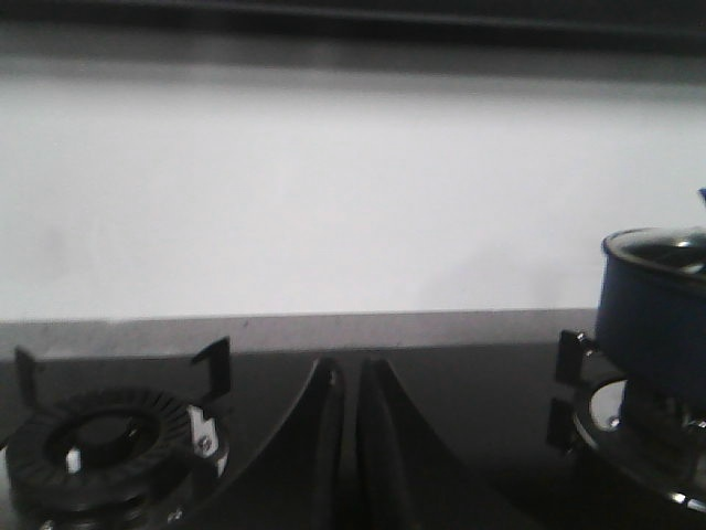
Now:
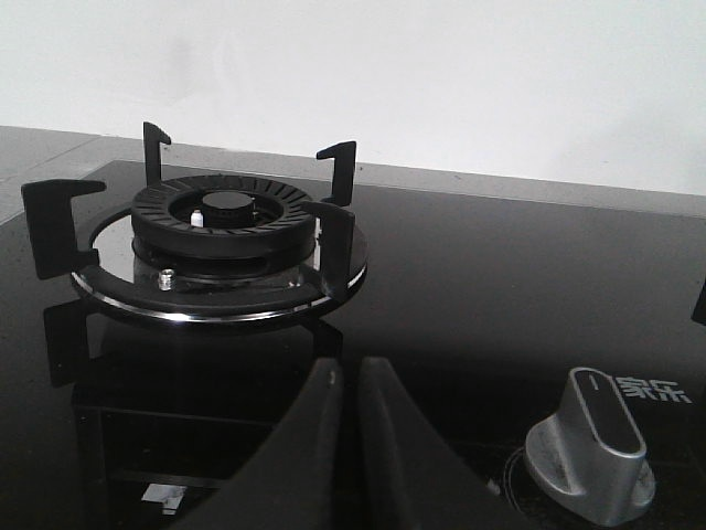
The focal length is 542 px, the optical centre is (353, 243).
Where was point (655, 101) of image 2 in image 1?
[495, 237]
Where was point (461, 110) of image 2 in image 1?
[333, 261]
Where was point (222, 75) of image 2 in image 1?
[100, 253]
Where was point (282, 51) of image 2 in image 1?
[159, 226]
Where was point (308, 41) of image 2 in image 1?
[183, 216]
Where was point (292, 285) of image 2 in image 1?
[171, 518]
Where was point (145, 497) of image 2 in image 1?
out of view
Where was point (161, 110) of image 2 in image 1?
[38, 291]
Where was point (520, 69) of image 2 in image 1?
[379, 222]
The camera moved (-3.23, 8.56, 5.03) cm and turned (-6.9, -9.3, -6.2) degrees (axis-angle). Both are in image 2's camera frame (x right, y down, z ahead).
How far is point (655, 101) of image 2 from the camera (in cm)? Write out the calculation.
Match in image 1: (495, 237)
Lens distortion: small
With the camera's turn undone = (495, 237) rotated by (6.9, 9.3, 6.2) degrees = (599, 190)
Shift in y = 190 - 101 = 89 px
Pixels from centre = 190 - 243 = -53 px
Depth = (focal length × move down - pixels from centre × move ahead) / shift = (542 × 8.56 - (-53) × 5.03) / 89 = (4639.52 - (-266.59)) / 89 = 4906.11 / 89 = 55.1 cm
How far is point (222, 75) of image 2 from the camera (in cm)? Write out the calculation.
Match in image 1: (100, 253)
Lens distortion: small
With the camera's turn undone = (100, 253) rotated by (6.9, 9.3, 6.2) degrees = (203, 167)
Shift in y = 167 - 75 = 92 px
Pixels from centre = 167 - 243 = -76 px
Depth = (focal length × move down - pixels from centre × move ahead) / shift = (542 × 8.56 - (-76) × 5.03) / 92 = (4639.52 - (-382.28)) / 92 = 5021.8 / 92 = 54.6 cm
